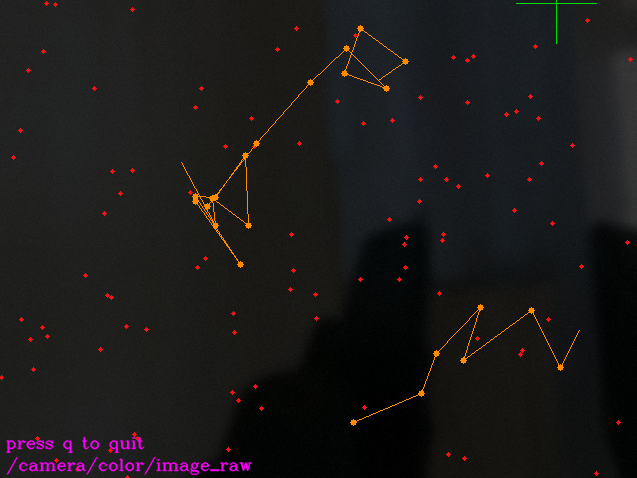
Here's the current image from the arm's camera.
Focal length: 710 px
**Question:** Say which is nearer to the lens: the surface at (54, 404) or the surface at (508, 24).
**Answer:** surface at (508, 24)

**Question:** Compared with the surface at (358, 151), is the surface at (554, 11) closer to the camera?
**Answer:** yes

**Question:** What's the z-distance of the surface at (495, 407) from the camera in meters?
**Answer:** 0.173

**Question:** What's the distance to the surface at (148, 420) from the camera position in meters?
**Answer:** 0.194

